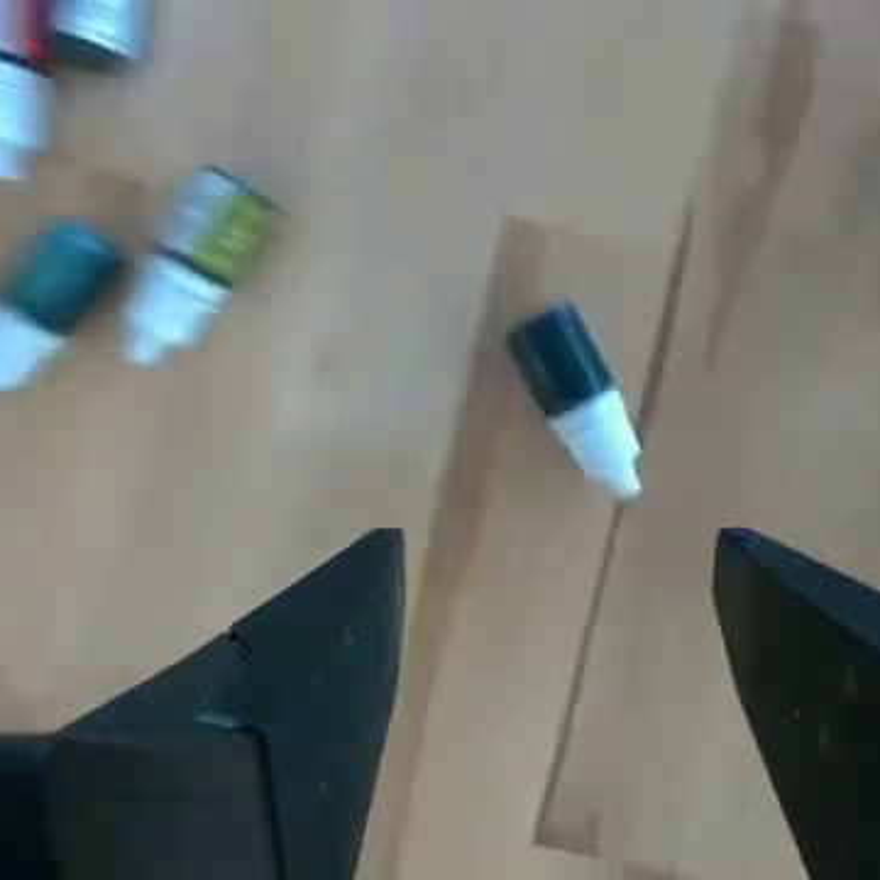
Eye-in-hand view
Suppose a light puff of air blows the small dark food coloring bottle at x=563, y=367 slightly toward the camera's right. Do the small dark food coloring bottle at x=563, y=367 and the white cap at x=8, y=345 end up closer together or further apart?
Further apart.
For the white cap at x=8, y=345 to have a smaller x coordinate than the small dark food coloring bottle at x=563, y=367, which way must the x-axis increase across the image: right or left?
Right.
